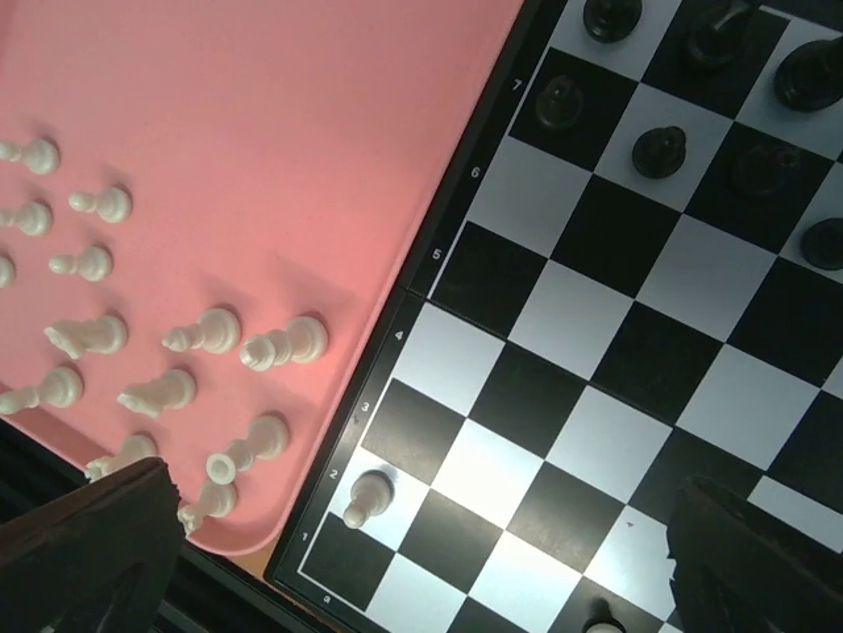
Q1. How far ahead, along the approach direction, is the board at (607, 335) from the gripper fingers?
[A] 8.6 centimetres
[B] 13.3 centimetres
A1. A

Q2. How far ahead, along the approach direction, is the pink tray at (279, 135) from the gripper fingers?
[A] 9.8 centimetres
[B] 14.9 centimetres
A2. B

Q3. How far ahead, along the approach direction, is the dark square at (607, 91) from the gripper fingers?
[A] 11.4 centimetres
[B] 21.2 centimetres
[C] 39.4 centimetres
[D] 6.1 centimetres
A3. A

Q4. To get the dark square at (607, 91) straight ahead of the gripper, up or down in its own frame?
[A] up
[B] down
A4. A

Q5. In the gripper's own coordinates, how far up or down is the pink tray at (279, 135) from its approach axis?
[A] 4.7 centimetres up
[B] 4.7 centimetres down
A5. A

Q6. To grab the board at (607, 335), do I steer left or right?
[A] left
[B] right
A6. B

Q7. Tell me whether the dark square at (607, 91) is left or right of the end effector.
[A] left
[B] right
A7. B

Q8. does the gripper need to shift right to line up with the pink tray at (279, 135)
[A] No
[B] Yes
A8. A

